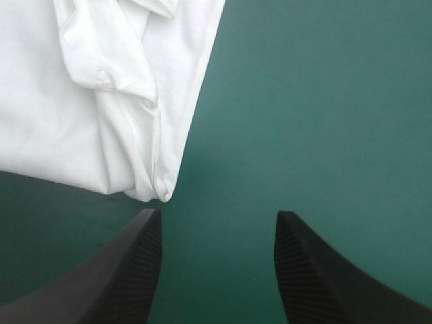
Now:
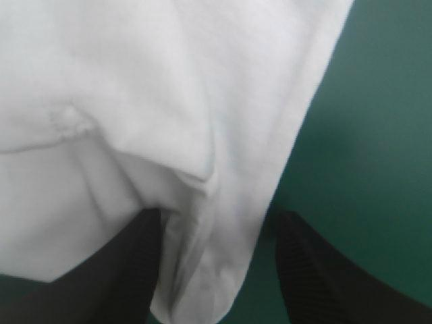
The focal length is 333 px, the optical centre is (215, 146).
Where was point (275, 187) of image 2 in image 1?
[191, 130]
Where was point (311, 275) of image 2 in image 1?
on the gripper
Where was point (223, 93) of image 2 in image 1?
[165, 84]
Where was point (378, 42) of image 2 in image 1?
[227, 66]
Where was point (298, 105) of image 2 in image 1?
[198, 90]
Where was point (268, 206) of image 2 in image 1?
[188, 140]
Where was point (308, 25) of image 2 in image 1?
[199, 58]
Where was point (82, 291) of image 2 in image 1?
on the gripper
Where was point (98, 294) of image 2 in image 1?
on the gripper
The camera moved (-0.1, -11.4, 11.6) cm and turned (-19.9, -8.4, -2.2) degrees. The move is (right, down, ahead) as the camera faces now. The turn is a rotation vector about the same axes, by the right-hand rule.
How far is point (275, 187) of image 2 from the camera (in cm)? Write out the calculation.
Same point in image 1: (191, 130)
Lens distortion: small
With the camera's turn undone = (191, 130) rotated by (19.9, 8.4, 2.2) degrees = (244, 7)
Disparity in y = 7 - 187 = -180 px
Pixels from centre = 7 - 146 = -139 px
Depth = (focal length · move down - pixels from centre · move ahead) / disparity = (333 · (-11.4) - (-139) · 11.6) / (-180) = (-3796.2 - (-1612.4)) / (-180) = -2183.8 / (-180) = 12.1 cm
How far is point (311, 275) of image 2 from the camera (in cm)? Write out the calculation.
Same point in image 1: it moves with the camera, so can't triangulate
Estimated depth ≈ 8.6 cm
